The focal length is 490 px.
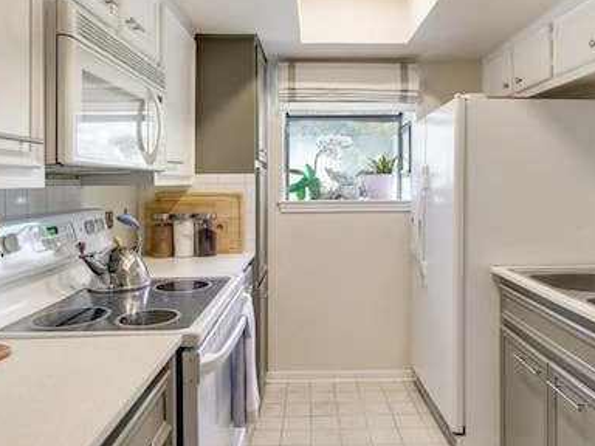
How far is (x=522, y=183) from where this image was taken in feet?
7.37

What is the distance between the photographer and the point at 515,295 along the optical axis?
211 cm

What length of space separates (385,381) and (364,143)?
5.45 ft

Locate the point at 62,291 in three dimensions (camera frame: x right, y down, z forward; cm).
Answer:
(-81, 24, 180)

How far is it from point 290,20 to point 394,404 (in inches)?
89.3

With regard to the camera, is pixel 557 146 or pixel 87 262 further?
pixel 557 146

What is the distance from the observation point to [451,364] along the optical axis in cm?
240

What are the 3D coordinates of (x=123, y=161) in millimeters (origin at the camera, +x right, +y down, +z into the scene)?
(-542, -195, 1577)

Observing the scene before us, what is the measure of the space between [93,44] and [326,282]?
229 cm

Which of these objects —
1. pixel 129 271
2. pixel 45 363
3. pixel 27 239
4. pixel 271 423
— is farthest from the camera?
pixel 271 423

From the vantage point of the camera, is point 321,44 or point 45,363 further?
point 321,44

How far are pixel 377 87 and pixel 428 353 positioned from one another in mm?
1708

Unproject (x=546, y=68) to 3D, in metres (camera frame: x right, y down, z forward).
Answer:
(1.21, -0.75, 2.28)

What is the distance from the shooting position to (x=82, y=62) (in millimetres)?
1280

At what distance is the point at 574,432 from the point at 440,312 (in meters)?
0.98

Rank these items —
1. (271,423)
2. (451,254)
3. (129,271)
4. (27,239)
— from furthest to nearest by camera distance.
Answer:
(271,423) > (451,254) > (129,271) > (27,239)

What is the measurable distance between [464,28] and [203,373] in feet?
7.17

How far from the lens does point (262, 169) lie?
3.05 metres

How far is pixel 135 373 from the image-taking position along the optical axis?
3.44 ft

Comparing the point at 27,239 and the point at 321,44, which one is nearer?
the point at 27,239

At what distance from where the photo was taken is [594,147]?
87.2 inches

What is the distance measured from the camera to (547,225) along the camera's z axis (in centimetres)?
225

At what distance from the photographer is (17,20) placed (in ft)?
3.58
